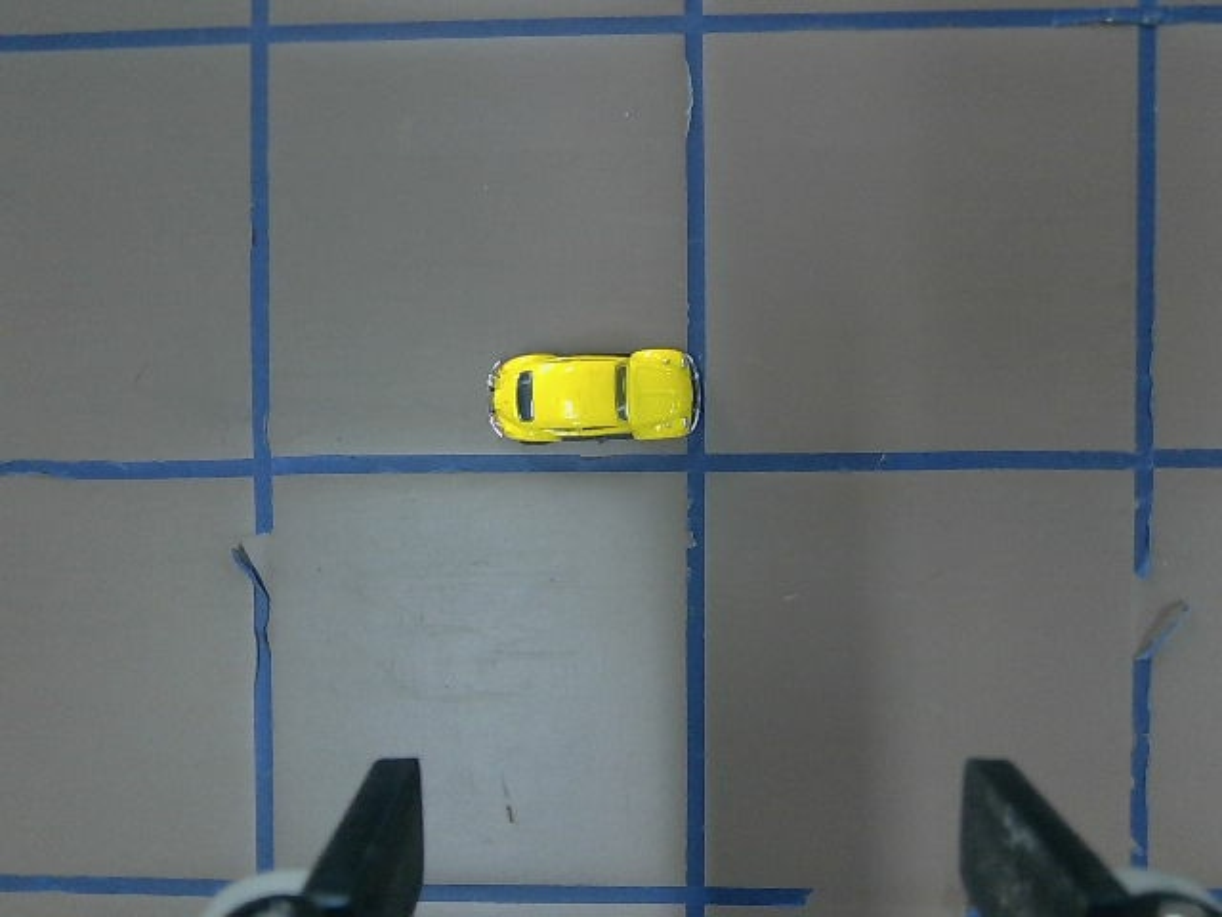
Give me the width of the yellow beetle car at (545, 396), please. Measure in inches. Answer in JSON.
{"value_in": 1.7}

